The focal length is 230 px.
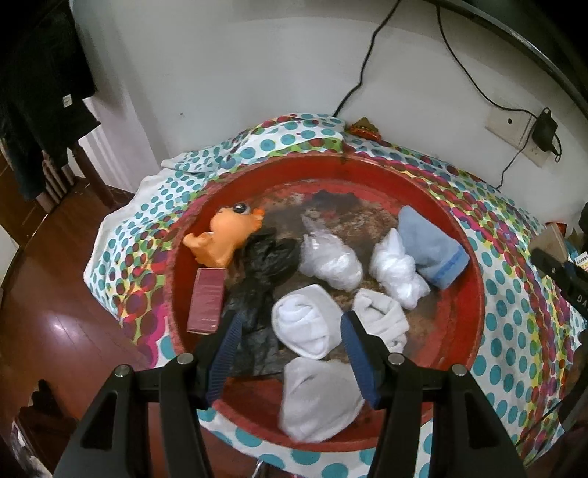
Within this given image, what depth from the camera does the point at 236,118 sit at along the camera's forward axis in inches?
18.63

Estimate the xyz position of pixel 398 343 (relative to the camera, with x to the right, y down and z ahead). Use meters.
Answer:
(0.089, 0.074, 0.161)

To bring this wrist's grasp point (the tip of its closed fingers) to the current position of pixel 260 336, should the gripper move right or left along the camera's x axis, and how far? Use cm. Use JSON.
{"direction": "left", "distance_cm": 2.3}

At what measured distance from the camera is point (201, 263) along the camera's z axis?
0.711ft

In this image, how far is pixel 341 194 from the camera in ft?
0.94

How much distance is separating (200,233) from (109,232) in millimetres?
401

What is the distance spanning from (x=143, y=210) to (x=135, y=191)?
2.647 feet

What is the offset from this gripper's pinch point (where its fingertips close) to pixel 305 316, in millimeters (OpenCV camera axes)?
(11, 11, 28)

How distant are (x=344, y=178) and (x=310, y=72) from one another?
243 mm

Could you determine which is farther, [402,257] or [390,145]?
[390,145]

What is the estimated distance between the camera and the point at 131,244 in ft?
1.22

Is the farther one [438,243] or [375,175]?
[375,175]

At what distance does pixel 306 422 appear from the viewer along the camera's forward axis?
11.6 cm

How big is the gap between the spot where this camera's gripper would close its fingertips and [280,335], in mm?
45

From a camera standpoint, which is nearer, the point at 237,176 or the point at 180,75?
the point at 237,176

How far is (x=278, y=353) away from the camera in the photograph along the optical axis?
169 mm

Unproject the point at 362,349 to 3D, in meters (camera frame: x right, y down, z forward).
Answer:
(0.029, 0.038, 0.082)

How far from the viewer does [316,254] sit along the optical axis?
0.631ft

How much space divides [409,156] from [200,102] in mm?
518

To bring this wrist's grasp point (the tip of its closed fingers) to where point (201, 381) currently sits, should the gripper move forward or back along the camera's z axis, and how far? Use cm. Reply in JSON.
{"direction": "back", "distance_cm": 6.5}

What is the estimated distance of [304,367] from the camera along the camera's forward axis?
0.463 ft

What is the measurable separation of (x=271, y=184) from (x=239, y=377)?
232mm

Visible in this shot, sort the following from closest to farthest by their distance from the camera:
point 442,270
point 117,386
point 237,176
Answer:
point 117,386 → point 442,270 → point 237,176

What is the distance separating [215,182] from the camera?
1.015ft

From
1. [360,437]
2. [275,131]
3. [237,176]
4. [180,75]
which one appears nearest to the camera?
[360,437]

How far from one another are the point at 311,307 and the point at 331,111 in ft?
1.29

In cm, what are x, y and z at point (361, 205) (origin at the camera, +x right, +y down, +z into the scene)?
(9.1, -6.2, 27.6)
